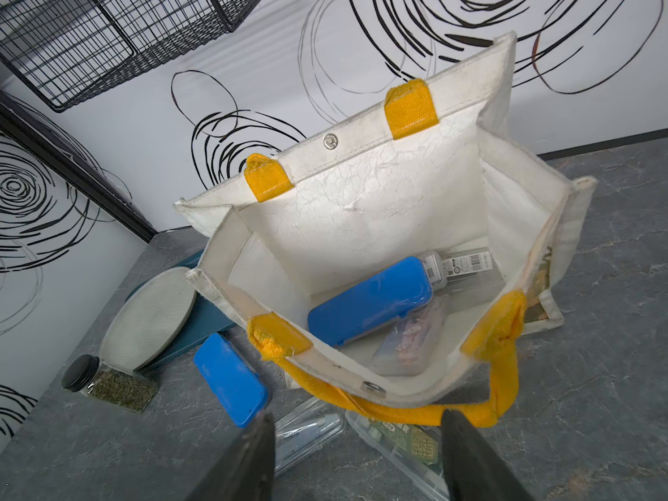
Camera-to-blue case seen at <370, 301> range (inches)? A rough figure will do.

13

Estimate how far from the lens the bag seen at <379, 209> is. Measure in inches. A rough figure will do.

12

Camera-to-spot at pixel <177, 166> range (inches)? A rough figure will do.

27

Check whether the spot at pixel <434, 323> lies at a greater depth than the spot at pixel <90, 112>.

No.

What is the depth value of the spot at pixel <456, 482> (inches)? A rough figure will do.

3

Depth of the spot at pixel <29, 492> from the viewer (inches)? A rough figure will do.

19

